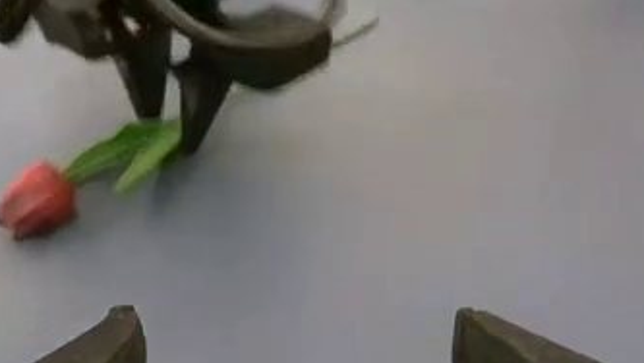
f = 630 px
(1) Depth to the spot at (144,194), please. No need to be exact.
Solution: The depth is 37 cm.
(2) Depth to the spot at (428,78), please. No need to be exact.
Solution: The depth is 46 cm.
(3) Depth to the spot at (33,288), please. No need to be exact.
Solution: The depth is 32 cm.
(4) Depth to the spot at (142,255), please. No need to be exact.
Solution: The depth is 33 cm.
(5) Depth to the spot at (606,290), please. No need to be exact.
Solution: The depth is 33 cm.
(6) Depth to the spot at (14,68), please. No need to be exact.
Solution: The depth is 46 cm.
